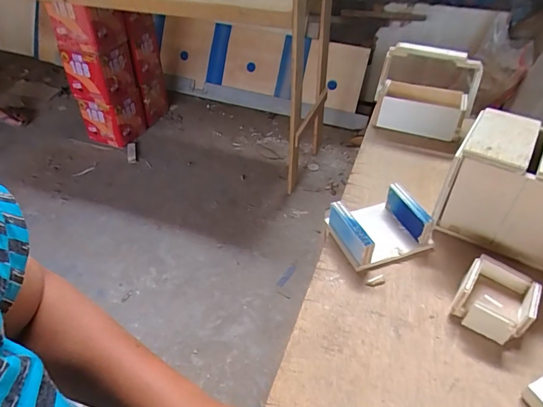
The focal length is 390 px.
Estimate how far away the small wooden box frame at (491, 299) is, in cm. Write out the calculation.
Opposite edges: (461, 281), (535, 320)
Physical size ≈ 9.6 cm
Size in pixels = √((535 - 461)² + (320 - 281)²) = 84 px
Distance from the camera = focal length × physical size / size in pixels = 390 × 9.6 / 84 = 44.6 cm
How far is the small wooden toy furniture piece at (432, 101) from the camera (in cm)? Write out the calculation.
Opposite edges: (378, 82), (474, 102)
Physical size ≈ 18.8 cm
Size in pixels = √((474 - 378)² + (102 - 82)²) = 98 px
Distance from the camera = focal length × physical size / size in pixels = 390 × 18.8 / 98 = 74.8 cm
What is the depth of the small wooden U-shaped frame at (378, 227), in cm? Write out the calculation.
Opposite edges: (335, 240), (427, 212)
Physical size ≈ 13.3 cm
Size in pixels = √((427 - 335)² + (240 - 212)²) = 96 px
Distance from the camera = focal length × physical size / size in pixels = 390 × 13.3 / 96 = 54.0 cm
